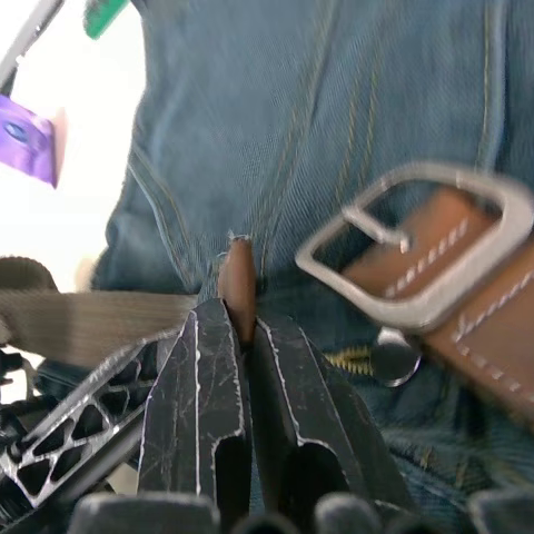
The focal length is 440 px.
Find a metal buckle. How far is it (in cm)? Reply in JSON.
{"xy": [415, 314], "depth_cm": 9.9}
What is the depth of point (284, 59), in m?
0.192
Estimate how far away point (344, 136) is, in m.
0.156
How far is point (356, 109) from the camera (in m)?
0.154
